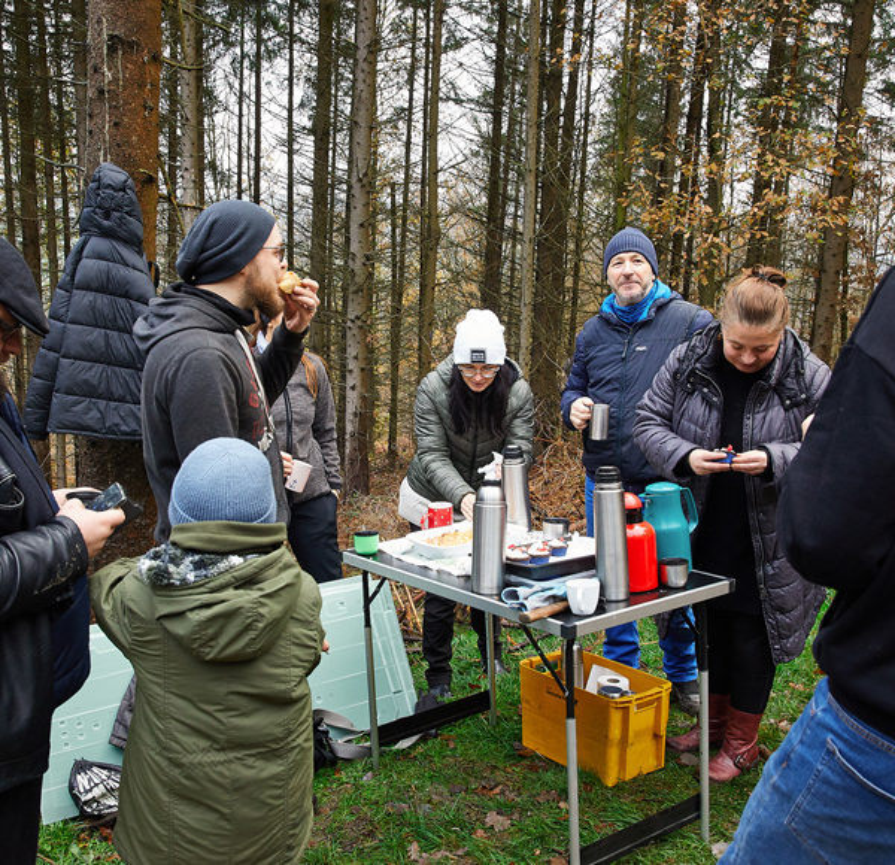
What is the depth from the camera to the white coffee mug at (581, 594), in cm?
235.5
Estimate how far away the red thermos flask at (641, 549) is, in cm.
268.1
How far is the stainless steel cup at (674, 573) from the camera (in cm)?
270.1
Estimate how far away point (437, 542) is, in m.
3.20
